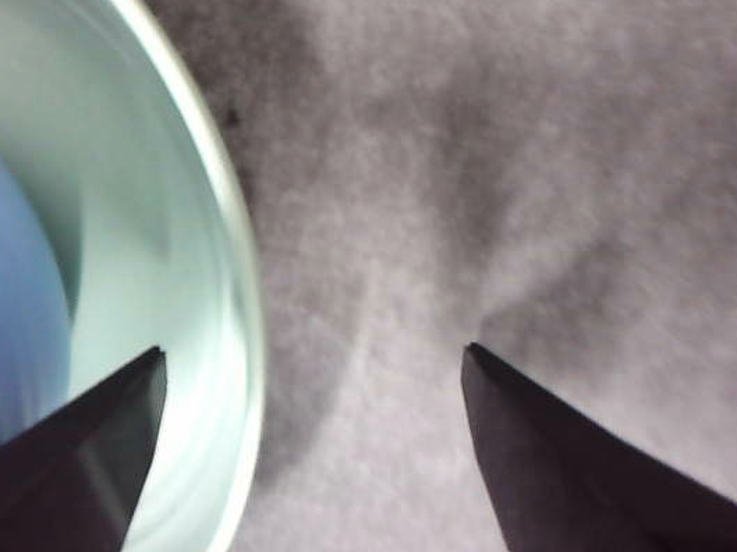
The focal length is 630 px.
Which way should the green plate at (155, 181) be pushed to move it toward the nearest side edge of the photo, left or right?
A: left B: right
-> A
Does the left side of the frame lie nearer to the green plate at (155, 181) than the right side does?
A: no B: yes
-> B
